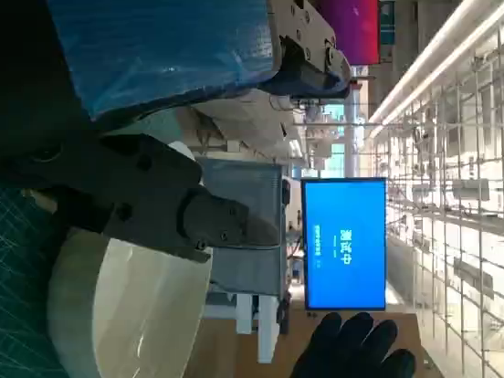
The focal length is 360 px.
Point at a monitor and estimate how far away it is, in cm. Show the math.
Position in the image: (343, 209)
Edges: (344, 179), (344, 309)
Size in the image = 309 - 179 = 130 px
Real size ≈ 62.1 cm
Depth = focal length × real size / size in the image = 360 × 62.1 / 130 = 172.0 cm
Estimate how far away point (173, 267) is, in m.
0.44
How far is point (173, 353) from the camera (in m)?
0.39
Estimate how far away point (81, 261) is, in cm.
22.6
